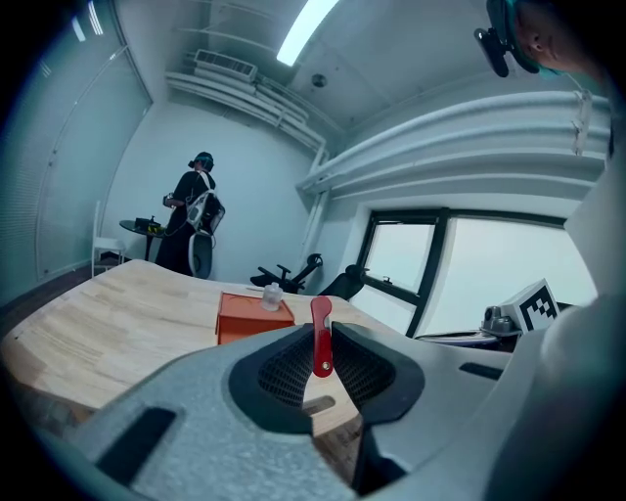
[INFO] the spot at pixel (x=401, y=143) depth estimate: 97.3cm
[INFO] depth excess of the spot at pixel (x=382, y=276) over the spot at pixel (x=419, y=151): 70.2cm
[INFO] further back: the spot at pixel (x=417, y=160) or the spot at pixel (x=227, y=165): the spot at pixel (x=227, y=165)
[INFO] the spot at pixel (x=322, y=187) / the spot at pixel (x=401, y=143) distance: 127.0cm
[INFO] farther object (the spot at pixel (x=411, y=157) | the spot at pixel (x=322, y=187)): the spot at pixel (x=322, y=187)
